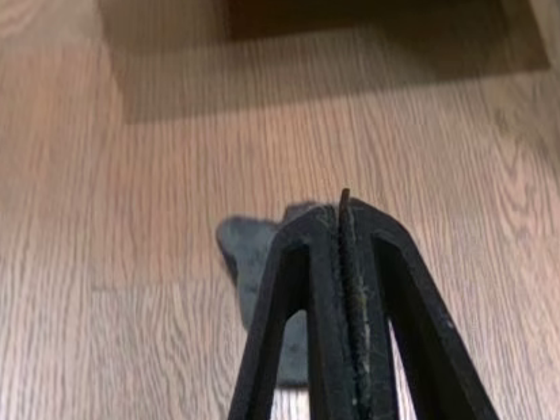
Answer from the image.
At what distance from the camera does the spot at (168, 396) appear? ~0.740 meters
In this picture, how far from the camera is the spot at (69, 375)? ~0.756 meters
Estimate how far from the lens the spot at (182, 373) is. ~0.749 meters
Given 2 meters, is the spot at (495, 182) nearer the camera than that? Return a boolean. True
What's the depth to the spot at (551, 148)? ~0.834 meters
